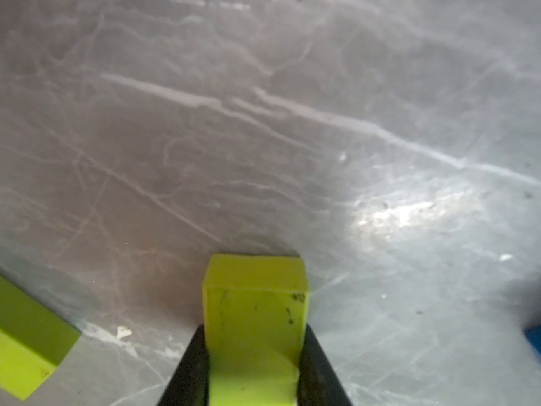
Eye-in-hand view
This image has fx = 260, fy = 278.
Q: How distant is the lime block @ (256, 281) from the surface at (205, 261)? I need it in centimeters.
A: Approximately 2.2 centimeters
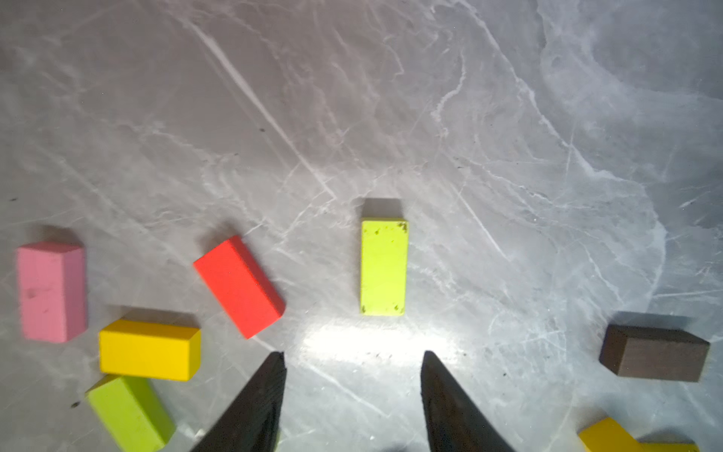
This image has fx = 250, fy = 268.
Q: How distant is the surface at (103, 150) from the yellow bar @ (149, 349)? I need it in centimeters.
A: Approximately 12.9 centimeters
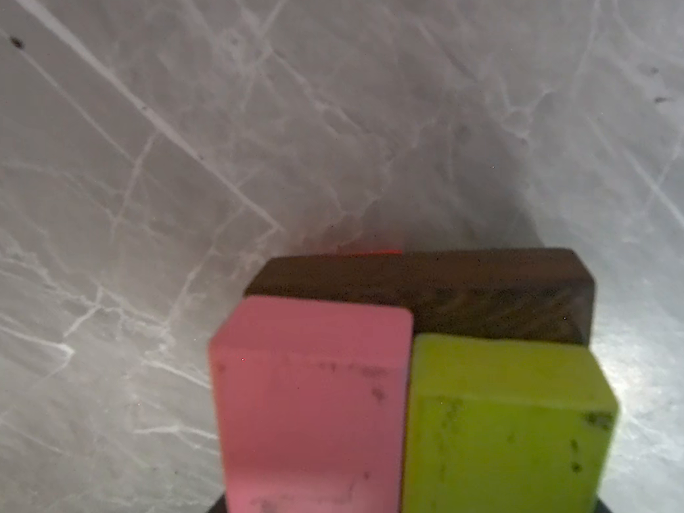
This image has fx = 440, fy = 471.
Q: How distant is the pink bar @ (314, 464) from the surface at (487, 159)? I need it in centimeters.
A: Approximately 6.4 centimeters
